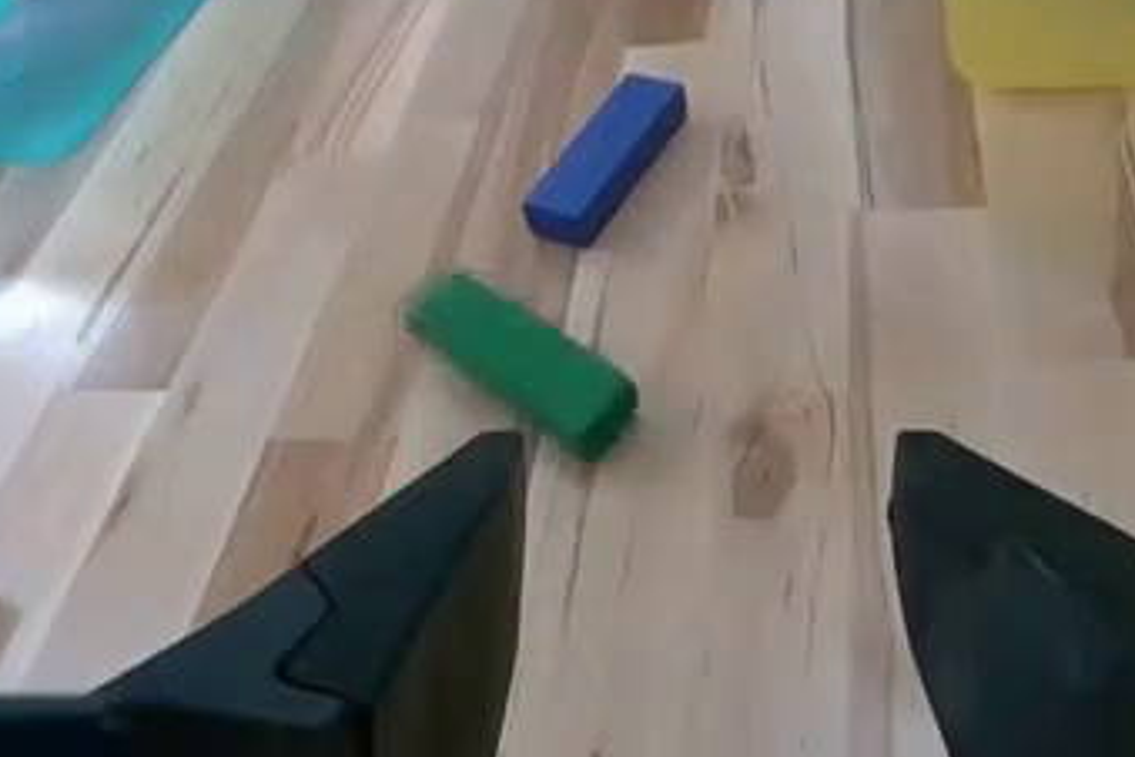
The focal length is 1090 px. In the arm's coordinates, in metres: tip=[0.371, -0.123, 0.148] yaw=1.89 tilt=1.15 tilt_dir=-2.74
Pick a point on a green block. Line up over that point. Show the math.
Green block: pixel (523, 366)
Spot straight below the gripper: below the image
Offset right in the image ~ -0.064 m
Offset up in the image ~ 0.147 m
Image right, in the arm's axes = (cos(yaw), sin(yaw)) = (cos(1.89), sin(1.89)) = (-0.314, 0.949)
Image up, in the arm's axes = (-sin(yaw), cos(yaw)) = (-0.949, -0.314)
Move = offset right * image right + offset up * image up = -0.064 * (-0.314, 0.949) + 0.147 * (-0.949, -0.314) = (-0.119, -0.107) m
Target = tip + move = (0.371, -0.123) + (-0.119, -0.107) = (0.252, -0.230) m
Length of the move = sqrt((-0.119)**2 + (-0.107)**2) = 0.160 m
Lined up before moving (within 0.02 m)? 0.160 >= 0.02, so no
